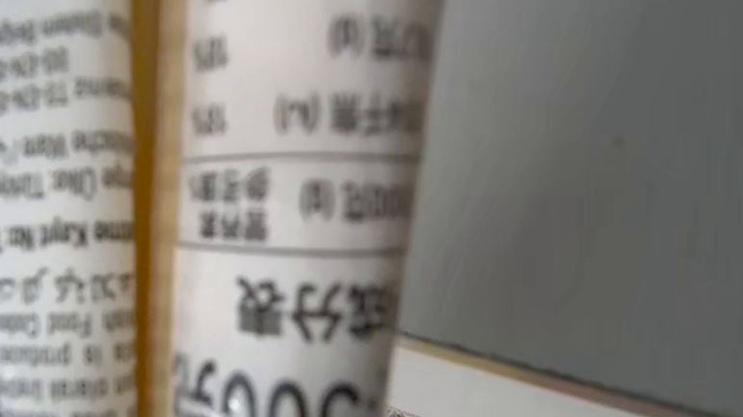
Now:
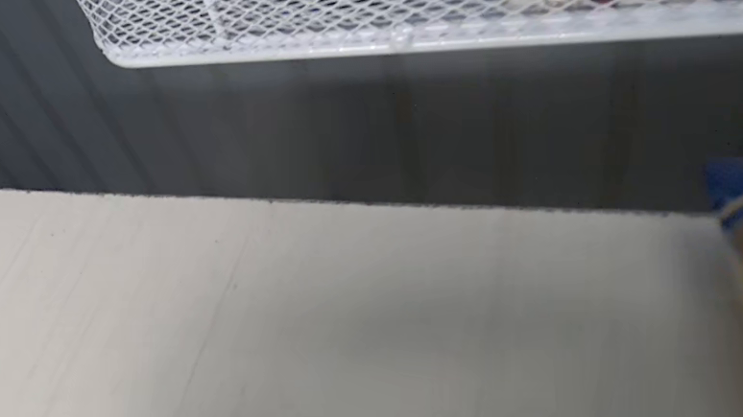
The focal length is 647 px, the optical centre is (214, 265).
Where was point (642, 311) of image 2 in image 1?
out of view
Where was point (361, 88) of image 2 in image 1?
out of view
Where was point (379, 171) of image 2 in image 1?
out of view
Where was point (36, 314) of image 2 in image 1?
out of view
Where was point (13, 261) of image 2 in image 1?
out of view
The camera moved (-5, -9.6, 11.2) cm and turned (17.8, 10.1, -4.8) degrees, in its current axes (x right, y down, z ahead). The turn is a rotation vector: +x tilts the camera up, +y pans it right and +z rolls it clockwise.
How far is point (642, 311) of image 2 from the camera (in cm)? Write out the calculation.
Match in image 1: out of view, so can't triangulate
Estimated depth ~ 12.5 cm
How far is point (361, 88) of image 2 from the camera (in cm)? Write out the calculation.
Match in image 1: out of view, so can't triangulate
Estimated depth ~ 38.2 cm
